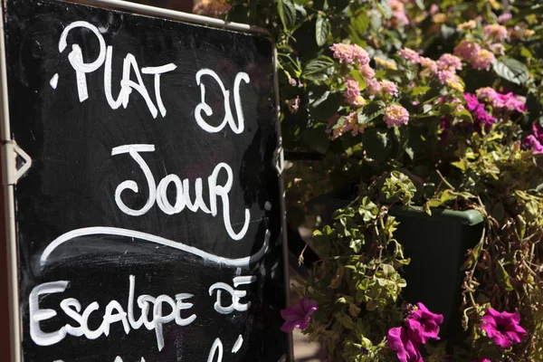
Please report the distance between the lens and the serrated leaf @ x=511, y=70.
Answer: Approximately 5.3 ft.
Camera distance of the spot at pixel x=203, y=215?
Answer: It's 4.2 ft away.
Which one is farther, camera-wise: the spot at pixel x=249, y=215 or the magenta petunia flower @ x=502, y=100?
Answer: Looks like the magenta petunia flower @ x=502, y=100.
